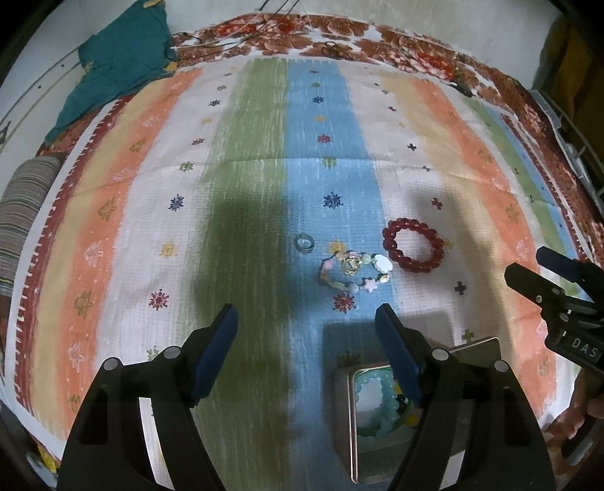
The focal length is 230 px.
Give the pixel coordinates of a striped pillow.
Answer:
[23, 212]

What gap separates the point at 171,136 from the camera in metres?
0.30

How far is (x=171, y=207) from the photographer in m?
0.24

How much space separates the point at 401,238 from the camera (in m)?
0.24

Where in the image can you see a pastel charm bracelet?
(355,272)

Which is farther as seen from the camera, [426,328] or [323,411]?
[426,328]

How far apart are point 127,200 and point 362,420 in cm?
37.7

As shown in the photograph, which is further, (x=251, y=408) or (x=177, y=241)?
(x=177, y=241)

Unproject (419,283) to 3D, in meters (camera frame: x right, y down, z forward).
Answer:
(0.122, 0.036, 0.226)

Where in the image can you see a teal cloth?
(121,68)

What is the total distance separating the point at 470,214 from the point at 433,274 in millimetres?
127

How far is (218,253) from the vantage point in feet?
0.73

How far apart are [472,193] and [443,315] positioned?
0.680 feet

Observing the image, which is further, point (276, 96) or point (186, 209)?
point (276, 96)

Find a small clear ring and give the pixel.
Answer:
(304, 242)

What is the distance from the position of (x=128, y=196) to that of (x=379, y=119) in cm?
41.2

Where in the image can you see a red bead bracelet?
[412, 244]

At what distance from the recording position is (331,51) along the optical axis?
0.48m

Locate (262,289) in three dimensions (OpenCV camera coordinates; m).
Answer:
(-0.041, 0.037, 0.211)

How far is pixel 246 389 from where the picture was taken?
16.9cm

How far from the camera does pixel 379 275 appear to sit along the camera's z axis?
8.99 inches

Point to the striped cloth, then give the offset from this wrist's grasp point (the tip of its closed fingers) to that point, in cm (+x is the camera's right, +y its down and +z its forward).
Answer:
(264, 151), offset (-5.5, -16.5, 15.8)

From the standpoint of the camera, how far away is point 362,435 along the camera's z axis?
0.512 feet
